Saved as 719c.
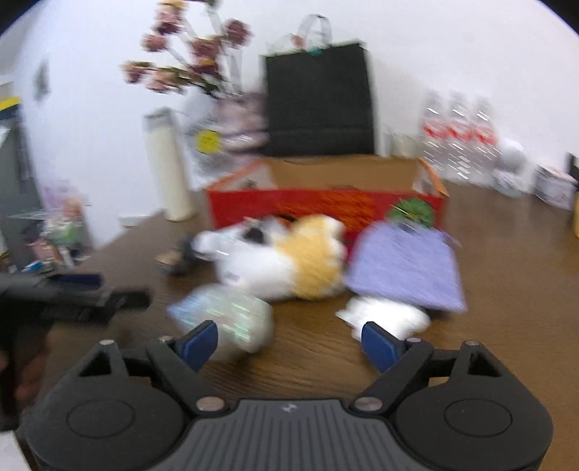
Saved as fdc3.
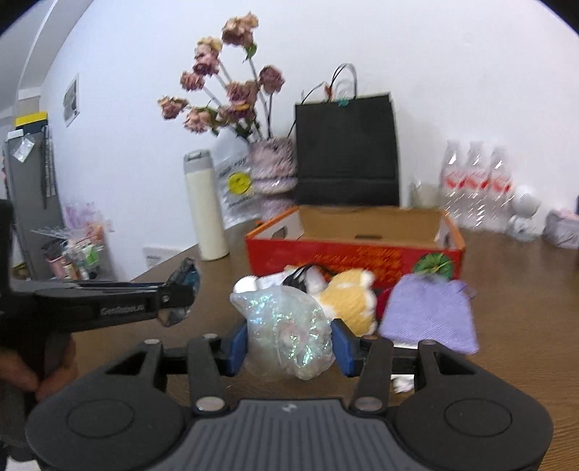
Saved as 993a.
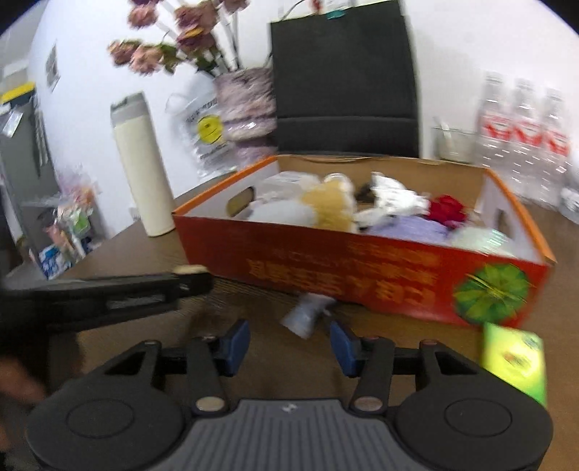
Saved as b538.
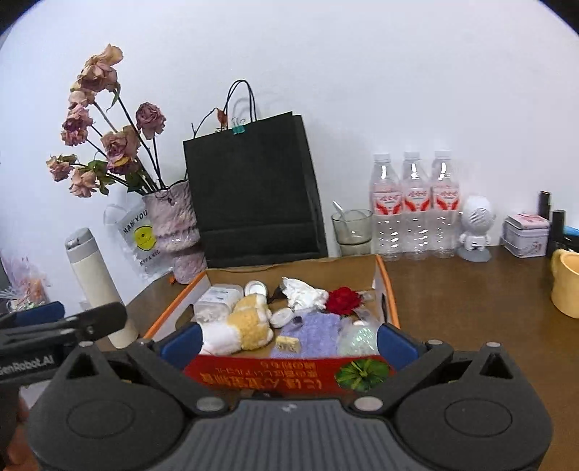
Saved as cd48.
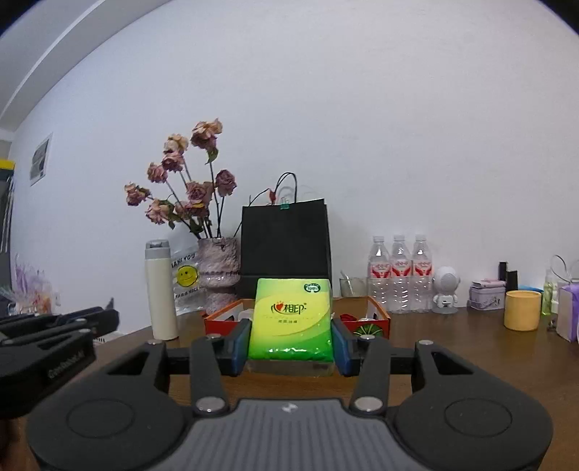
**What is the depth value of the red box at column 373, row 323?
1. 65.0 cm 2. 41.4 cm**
2

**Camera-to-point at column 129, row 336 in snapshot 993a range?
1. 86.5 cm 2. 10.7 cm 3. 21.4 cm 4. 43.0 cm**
3

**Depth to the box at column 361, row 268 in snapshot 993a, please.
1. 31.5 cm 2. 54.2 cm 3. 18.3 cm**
3

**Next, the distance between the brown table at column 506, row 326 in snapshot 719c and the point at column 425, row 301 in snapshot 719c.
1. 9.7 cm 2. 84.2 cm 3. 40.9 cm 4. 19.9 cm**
1

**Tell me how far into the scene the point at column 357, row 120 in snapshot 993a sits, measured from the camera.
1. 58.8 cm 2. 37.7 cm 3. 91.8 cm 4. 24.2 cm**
2

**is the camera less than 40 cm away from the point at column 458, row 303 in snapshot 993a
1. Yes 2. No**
1

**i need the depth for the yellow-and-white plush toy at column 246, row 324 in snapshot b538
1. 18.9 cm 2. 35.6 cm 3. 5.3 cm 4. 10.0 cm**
2

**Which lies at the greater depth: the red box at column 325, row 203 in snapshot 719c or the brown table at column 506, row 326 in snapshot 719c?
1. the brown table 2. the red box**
2

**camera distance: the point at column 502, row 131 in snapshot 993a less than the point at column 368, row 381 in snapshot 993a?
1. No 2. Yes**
1

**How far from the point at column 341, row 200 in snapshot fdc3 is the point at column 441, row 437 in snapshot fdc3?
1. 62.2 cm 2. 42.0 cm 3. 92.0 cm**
1

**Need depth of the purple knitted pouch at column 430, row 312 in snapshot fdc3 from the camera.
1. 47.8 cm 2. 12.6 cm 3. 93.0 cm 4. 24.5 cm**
4

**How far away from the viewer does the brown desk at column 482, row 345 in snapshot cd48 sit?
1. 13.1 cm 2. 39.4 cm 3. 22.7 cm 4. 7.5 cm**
2

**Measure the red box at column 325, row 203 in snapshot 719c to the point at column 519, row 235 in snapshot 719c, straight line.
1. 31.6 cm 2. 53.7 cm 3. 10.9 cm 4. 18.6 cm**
1

